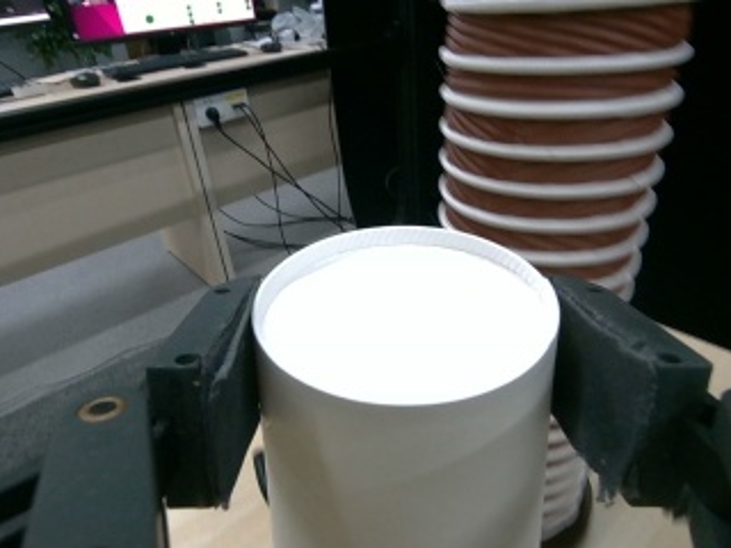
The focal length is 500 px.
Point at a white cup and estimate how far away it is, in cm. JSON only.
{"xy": [405, 377], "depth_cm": 7.4}
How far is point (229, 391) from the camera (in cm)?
7.6
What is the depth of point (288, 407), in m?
0.078
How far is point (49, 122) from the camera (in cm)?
82.5
